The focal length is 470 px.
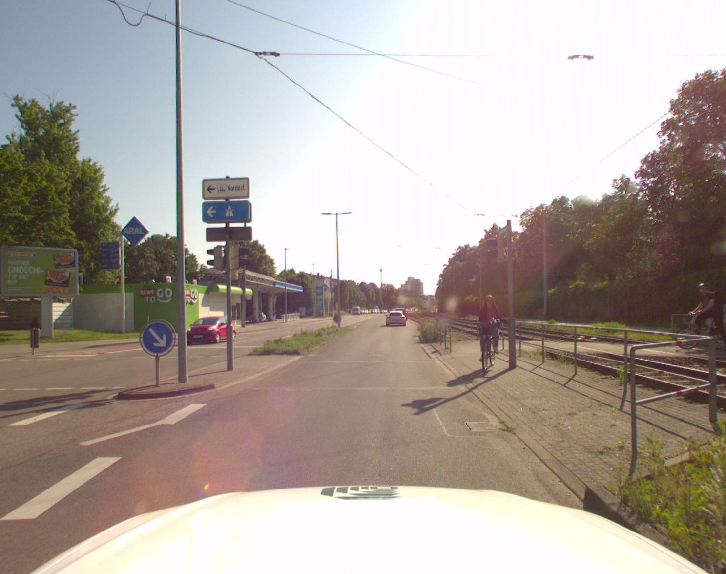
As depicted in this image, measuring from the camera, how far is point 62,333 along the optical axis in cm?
2916

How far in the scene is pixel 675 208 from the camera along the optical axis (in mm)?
34373

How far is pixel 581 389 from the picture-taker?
8.07m

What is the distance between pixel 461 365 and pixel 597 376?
11.7 ft

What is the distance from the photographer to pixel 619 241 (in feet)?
140

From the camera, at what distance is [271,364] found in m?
12.8

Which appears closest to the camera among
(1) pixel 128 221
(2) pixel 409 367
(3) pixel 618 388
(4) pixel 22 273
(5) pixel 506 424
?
(5) pixel 506 424

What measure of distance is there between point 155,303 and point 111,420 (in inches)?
1240

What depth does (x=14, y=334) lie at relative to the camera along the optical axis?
28017mm

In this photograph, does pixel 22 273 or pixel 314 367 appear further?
pixel 22 273

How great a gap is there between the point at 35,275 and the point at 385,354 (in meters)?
23.4

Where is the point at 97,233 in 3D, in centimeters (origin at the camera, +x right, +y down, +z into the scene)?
(-2650, -522, 4688)

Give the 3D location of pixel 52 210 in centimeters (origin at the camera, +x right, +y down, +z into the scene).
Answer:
(-1853, -447, 2801)

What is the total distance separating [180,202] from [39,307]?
1154 inches

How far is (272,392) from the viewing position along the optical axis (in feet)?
28.3

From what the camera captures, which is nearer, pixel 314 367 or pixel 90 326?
pixel 314 367

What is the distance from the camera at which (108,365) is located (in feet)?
45.3

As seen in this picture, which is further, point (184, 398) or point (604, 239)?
point (604, 239)

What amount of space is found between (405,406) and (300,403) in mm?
1704

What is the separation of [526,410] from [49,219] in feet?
104

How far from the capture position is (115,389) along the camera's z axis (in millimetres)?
9019

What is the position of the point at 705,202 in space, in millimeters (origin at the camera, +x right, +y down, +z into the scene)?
(20330, -4862, 28821)

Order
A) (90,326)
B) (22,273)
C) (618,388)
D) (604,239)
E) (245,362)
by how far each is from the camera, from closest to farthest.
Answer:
1. (618,388)
2. (245,362)
3. (22,273)
4. (90,326)
5. (604,239)
